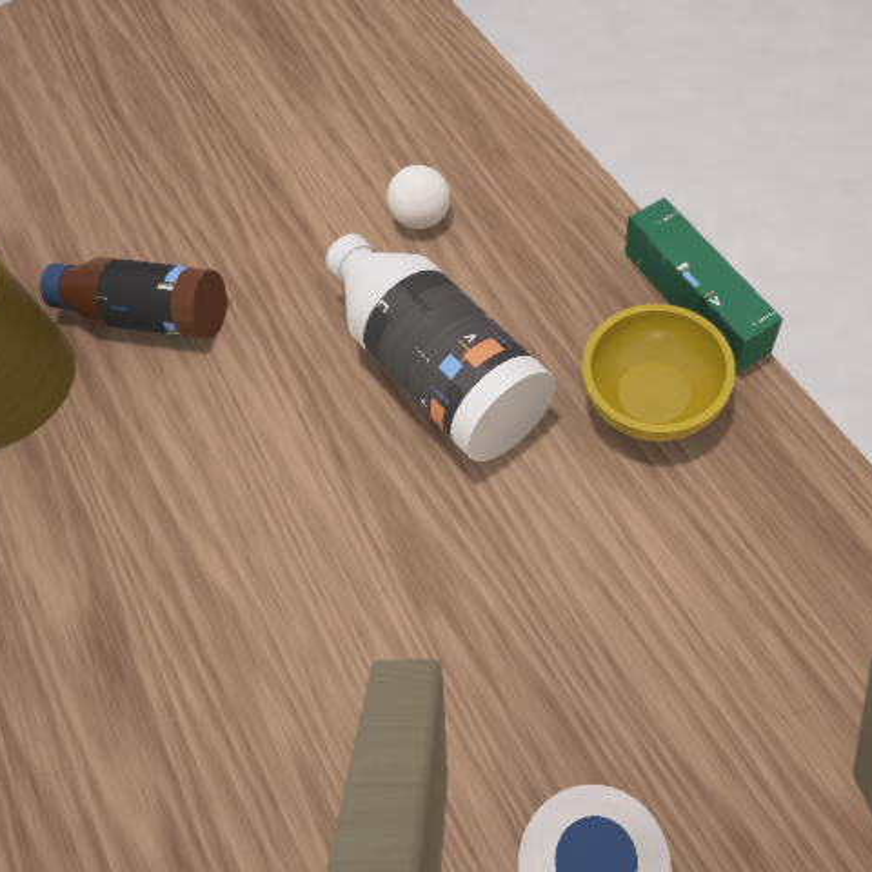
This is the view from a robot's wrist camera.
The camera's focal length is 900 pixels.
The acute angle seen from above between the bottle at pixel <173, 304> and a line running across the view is 13 deg.
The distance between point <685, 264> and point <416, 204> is 18.3 cm.
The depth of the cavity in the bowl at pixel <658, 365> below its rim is 3.0 cm.
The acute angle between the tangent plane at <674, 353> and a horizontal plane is 39 deg.
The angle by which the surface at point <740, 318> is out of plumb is 89 deg.
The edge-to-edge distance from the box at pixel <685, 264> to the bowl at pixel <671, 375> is 0.6 cm.
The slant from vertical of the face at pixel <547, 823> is 35 deg.
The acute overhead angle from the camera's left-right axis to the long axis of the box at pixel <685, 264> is 60 deg.
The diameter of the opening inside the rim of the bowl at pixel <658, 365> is 7.9 cm.
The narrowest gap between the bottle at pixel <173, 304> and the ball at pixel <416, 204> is 12.2 cm.
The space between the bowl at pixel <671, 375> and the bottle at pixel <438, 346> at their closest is 1.7 cm.
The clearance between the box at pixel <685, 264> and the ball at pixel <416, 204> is 12.4 cm.
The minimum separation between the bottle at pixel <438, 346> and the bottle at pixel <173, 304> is 7.4 cm.
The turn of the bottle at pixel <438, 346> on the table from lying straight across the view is 51 deg.
